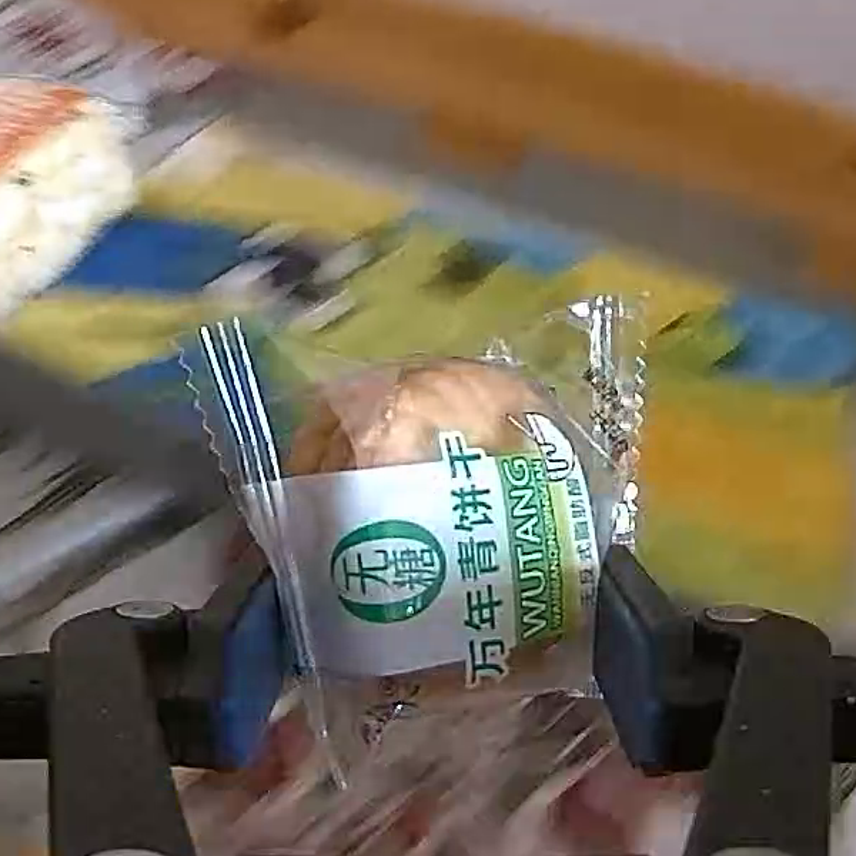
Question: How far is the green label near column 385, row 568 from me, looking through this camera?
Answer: Roughly 12.3 cm

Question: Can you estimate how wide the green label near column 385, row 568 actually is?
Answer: Roughly 1.3 cm

